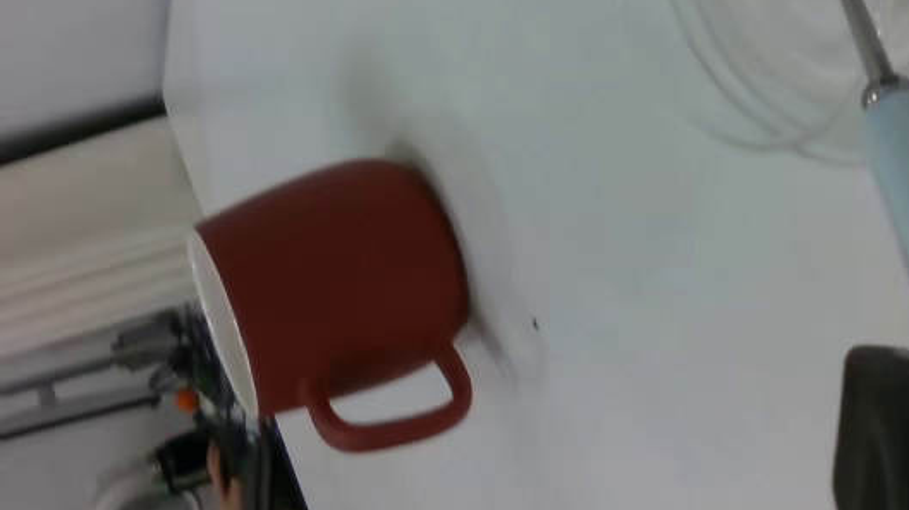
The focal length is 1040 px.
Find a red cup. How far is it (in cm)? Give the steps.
Position in the image: (330, 280)
Edges: (298, 180), (387, 447)
Apparent span = sqrt((387 - 298)^2 + (447 - 180)^2) = 281 px
Physical span ≈ 10.9 cm
Depth = focal length * physical span / apparent span = 1040 * 10.9 / 281 = 40.3 cm
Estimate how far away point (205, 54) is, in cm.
73.4
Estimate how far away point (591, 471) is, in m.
0.362
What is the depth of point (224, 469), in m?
2.125
